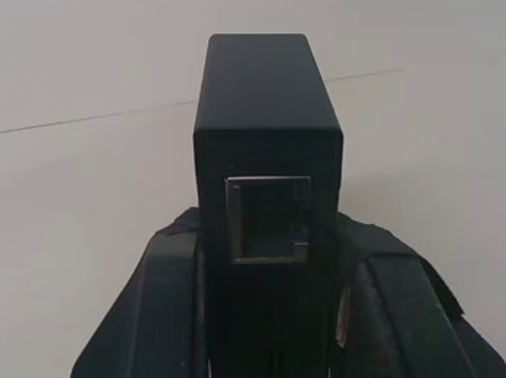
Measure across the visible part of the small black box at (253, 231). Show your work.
Actual size: about 1.9 cm
Endpoints: (201, 231), (335, 231)
Apparent size = 335 - 201 = 134 px
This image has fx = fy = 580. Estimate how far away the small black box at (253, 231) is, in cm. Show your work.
Depth = focal length * actual size / apparent size = 580 * 1.9 / 134 = 8.2 cm
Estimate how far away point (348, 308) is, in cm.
7.7
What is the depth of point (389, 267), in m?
0.07
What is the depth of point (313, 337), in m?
0.09
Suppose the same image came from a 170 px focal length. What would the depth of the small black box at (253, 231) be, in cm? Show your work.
Depth = focal length * actual size / apparent size = 170 * 1.9 / 134 = 2.4 cm
